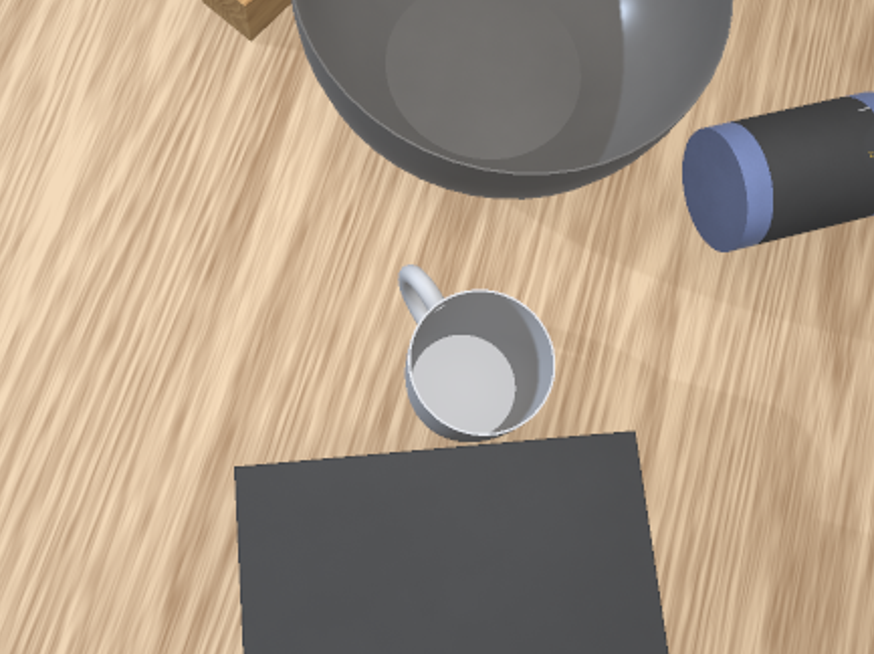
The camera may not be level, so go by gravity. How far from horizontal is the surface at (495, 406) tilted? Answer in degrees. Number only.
1
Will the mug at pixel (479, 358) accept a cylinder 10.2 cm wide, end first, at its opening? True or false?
False.
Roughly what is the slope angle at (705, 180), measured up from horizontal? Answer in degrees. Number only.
90
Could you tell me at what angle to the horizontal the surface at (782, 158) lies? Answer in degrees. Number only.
2
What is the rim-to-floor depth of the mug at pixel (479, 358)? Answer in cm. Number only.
6.7
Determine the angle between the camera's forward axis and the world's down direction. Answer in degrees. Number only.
15
